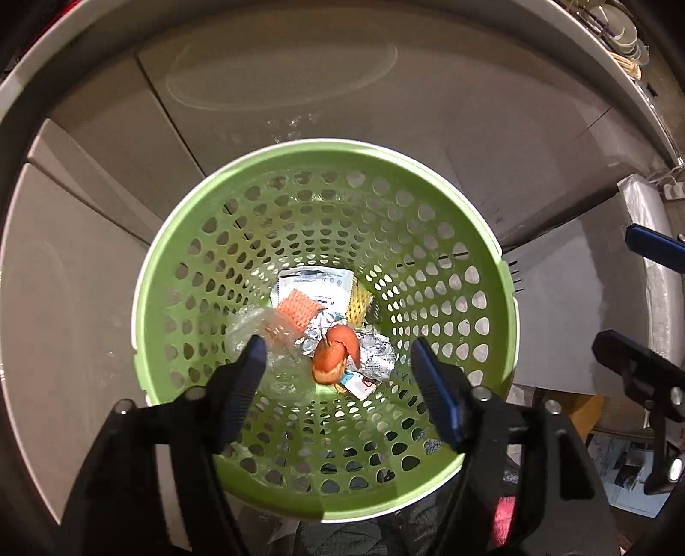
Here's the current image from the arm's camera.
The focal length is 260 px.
How far from the camera would you say the green basket at (492, 299) is? A rough figure will do. Tell me briefly. 17 cm from the camera.
pixel (140, 113) vs pixel (476, 373), which is further away
Tell me briefly. Probably pixel (476, 373).
what depth is pixel (334, 356) at
A rough figure will do. Tell me briefly. Close to 30 cm.
Range to pixel (254, 138)? A rough figure will do. Tell me briefly. Somewhere near 19 cm.
Camera distance of pixel (178, 287)? A rough figure will do. Answer in a sentence. It's roughly 18 cm from the lens.
how far is it the green basket at (492, 299) to pixel (242, 400)
A rough figure will do. Tell me briefly. Roughly 17 cm.
